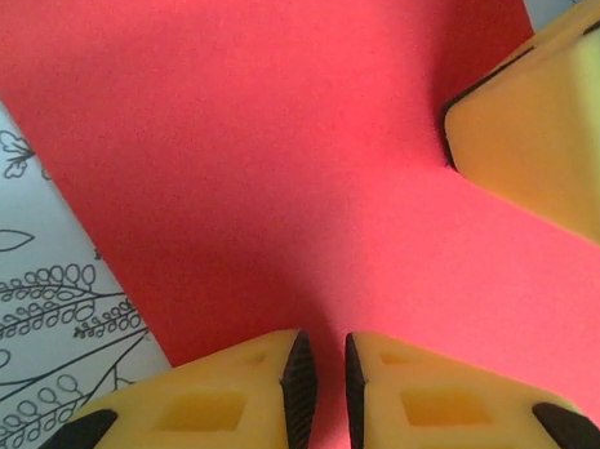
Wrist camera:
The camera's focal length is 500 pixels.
### distance gripper fingertips→the red paper sheet at pixel (225, 47)?
Roughly 5.9 cm.

